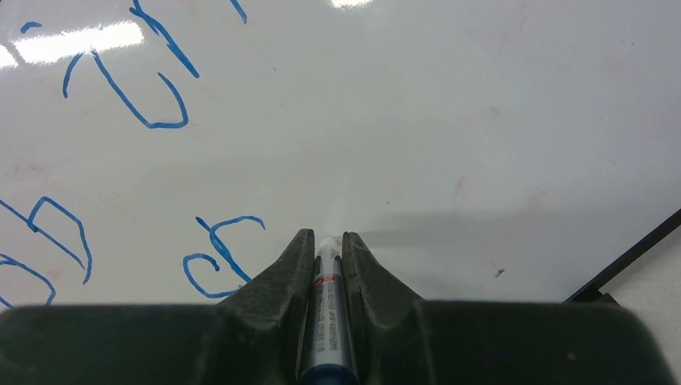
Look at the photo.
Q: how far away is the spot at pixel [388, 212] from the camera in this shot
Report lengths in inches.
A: It's 7 inches away.
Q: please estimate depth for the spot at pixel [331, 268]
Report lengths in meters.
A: It's roughly 0.12 meters from the lens.
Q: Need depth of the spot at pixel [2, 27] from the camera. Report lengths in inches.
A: I'd estimate 7 inches.
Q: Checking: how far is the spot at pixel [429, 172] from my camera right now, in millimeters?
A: Maybe 173 millimeters.
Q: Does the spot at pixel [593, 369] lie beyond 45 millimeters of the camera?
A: No.
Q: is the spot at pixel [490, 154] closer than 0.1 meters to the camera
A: No.
